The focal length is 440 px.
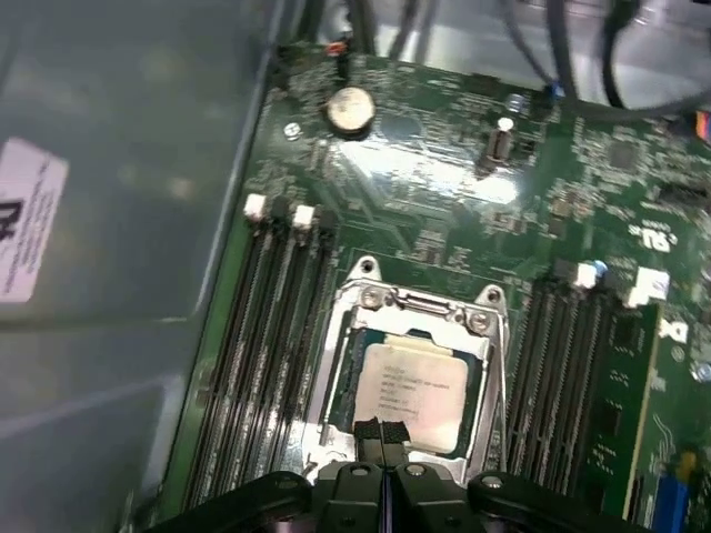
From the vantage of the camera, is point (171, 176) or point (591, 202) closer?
point (171, 176)

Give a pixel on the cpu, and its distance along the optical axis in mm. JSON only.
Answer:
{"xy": [416, 390], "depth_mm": 180}

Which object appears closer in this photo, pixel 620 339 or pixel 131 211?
pixel 131 211

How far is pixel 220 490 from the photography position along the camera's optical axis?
18.3 cm

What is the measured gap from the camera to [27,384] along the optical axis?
0.319 ft

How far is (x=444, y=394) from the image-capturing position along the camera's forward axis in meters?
0.18

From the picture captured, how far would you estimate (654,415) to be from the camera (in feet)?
0.61

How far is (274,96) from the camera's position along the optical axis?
0.660 ft

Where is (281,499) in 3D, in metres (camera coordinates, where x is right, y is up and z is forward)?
(-0.017, -0.053, 0.101)

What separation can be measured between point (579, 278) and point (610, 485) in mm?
78

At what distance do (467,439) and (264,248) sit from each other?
118 mm

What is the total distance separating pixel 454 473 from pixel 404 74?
174 millimetres

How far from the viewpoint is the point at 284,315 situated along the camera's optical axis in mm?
190

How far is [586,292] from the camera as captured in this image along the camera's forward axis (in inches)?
7.14

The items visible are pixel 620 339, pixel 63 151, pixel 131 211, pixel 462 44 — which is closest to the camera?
pixel 63 151

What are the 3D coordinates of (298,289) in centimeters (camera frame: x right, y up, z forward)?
(-2.5, -0.7, 19.1)

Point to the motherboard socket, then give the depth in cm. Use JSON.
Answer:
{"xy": [413, 305], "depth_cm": 18.6}

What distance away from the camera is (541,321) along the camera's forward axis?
18.7cm

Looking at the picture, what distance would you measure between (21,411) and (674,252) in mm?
239
